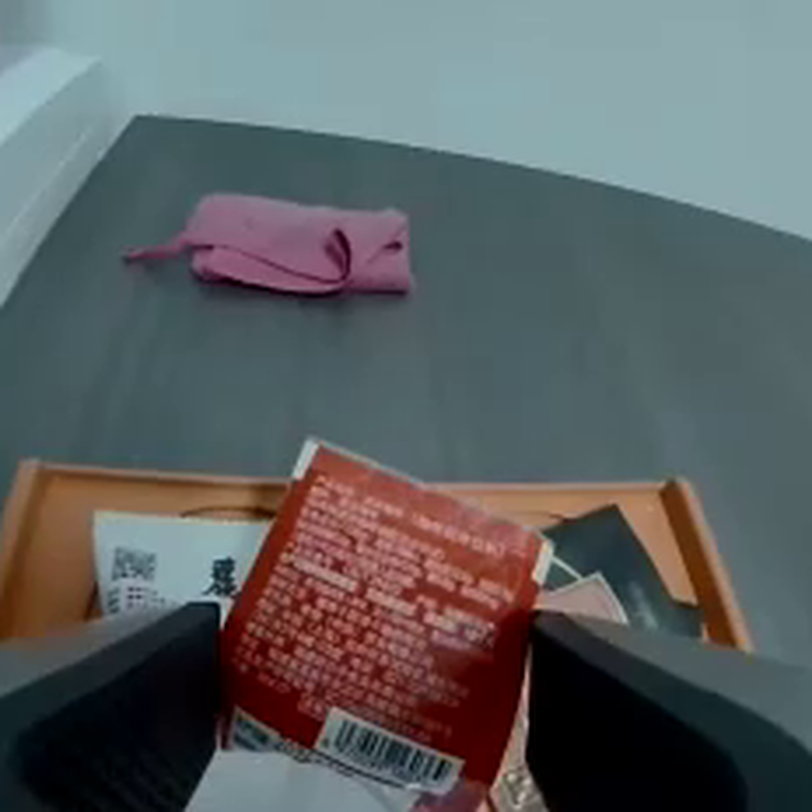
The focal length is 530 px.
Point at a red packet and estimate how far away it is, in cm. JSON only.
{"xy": [376, 621], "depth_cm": 8.5}
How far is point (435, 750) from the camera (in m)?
0.078
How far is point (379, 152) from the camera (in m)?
0.504
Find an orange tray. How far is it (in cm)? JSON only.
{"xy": [50, 537], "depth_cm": 14.7}
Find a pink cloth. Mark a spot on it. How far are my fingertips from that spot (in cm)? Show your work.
Where the fingertips would meet: at (348, 613), depth: about 10.7 cm
Pink cloth: at (281, 246), depth: about 34.2 cm
Ahead = object depth - fingertip depth = 34.2 - 10.7 = 23.5 cm
Right of the fingertips: about -5.9 cm
Down from the fingertips: about -13.1 cm
Straight-line distance = sqrt(ahead^2 + right^2 + down^2) = sqrt(23.5^2 + (-5.9)^2 + (-13.1)^2) = 27.5 cm
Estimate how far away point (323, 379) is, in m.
0.299
